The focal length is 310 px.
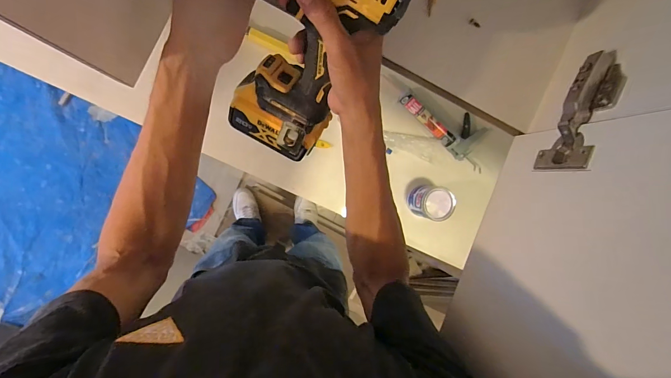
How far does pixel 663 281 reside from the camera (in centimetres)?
20.1

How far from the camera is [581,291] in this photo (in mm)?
288

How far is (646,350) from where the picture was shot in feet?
0.78

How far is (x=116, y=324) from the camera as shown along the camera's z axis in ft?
0.82

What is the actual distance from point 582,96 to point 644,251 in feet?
0.55

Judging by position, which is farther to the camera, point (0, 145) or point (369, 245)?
point (0, 145)

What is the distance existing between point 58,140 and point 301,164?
5.157 feet

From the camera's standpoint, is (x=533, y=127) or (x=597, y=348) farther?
(x=533, y=127)

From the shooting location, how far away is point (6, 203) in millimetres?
1679

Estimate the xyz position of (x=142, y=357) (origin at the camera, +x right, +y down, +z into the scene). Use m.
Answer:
(-0.123, 0.108, 0.198)

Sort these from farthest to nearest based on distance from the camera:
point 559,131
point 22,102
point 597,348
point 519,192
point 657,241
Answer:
point 22,102 → point 519,192 → point 559,131 → point 597,348 → point 657,241

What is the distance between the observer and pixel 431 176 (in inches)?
41.91

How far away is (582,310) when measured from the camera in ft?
0.95

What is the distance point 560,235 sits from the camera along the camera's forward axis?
304mm

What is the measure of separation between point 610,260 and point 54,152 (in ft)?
7.45

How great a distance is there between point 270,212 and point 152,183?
3.643 ft

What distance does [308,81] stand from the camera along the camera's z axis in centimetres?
33.7

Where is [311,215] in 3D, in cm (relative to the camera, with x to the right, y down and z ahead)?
(-11.1, 12.1, 141.3)

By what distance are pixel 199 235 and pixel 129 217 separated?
1562 mm

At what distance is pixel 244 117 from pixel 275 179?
0.60 meters

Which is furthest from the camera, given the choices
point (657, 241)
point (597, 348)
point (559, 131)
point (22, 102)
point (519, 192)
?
point (22, 102)

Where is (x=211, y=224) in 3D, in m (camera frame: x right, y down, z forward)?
(-0.719, 0.205, 1.793)

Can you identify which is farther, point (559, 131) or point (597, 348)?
point (559, 131)
